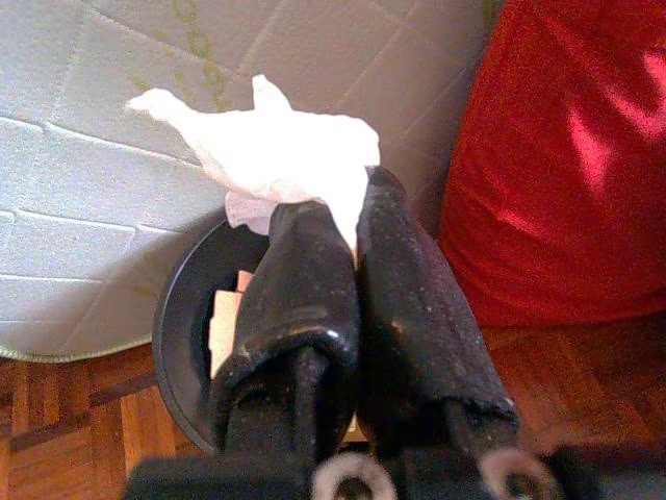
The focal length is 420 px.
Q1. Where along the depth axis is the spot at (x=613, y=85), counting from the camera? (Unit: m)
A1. 0.287 metres

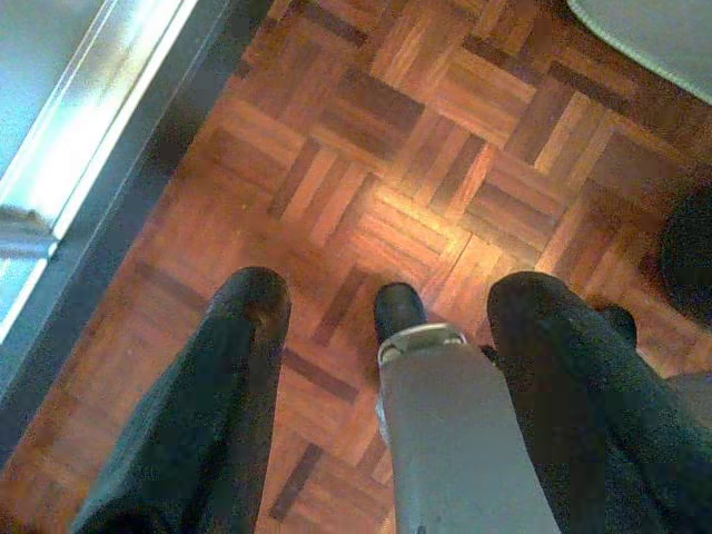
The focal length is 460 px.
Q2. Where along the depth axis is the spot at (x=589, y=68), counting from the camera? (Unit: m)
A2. 0.627 metres

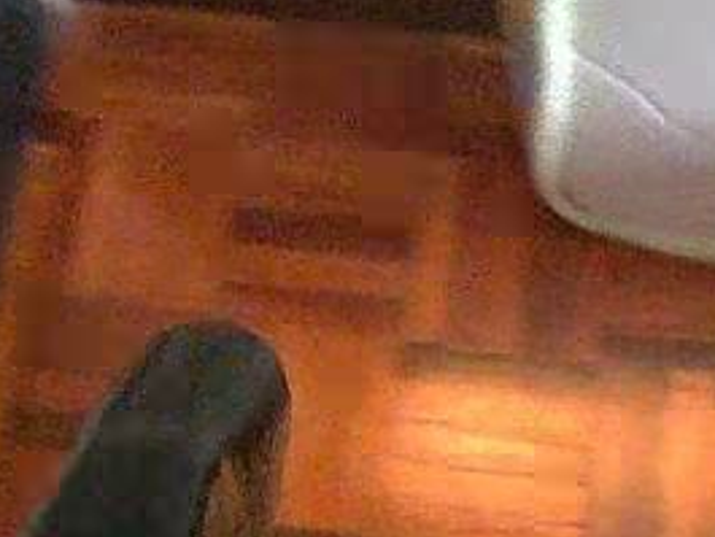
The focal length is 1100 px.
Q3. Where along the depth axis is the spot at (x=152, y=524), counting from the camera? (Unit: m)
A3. 0.068 metres

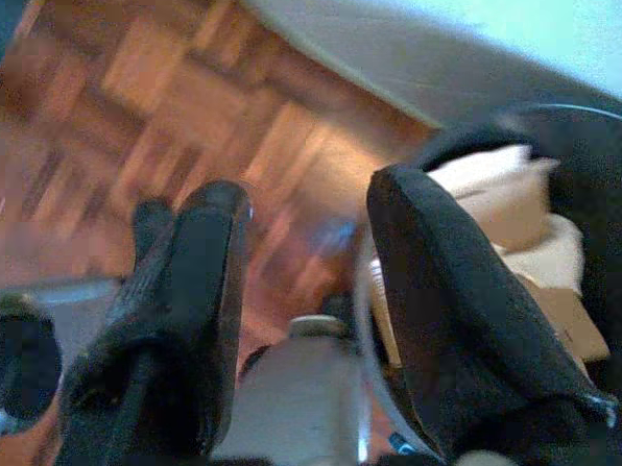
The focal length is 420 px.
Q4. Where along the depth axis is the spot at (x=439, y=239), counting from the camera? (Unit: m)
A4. 0.068 metres

